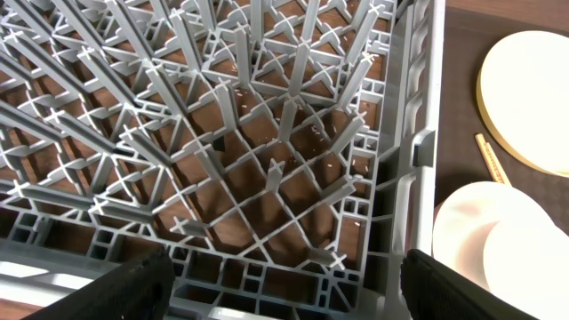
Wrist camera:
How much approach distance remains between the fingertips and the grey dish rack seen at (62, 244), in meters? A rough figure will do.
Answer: 0.13 m
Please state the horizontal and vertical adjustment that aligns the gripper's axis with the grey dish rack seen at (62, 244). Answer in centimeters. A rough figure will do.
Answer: left 20 cm / down 11 cm
